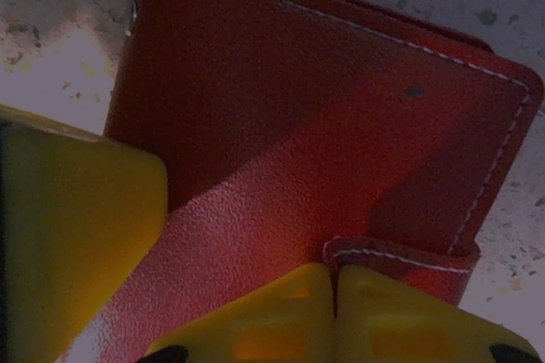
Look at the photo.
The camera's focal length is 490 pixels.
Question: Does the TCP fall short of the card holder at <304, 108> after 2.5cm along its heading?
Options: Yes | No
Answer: No

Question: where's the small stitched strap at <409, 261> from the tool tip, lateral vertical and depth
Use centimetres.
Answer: right 1.4cm; up 0.4cm; forward 0.4cm

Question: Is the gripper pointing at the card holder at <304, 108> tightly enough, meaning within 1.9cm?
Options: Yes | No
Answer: No

